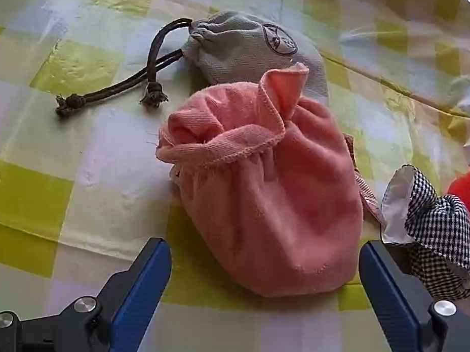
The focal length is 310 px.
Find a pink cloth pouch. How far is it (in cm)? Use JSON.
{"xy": [269, 196], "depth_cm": 15.1}
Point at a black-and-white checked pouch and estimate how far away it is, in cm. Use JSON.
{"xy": [436, 226], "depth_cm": 19.1}
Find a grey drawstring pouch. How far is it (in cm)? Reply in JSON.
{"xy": [249, 49], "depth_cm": 21.1}
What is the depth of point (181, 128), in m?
0.138
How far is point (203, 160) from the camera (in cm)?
13.4
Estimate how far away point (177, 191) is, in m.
0.176
